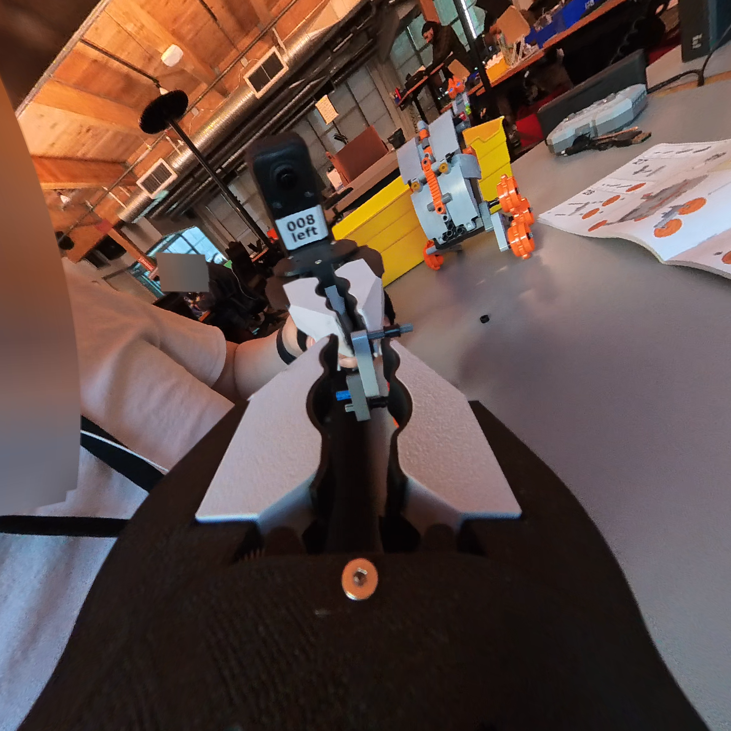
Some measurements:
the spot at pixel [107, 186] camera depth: 499.7cm
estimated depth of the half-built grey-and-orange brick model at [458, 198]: 30.8cm
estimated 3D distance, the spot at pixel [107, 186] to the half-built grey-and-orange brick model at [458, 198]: 692.8cm
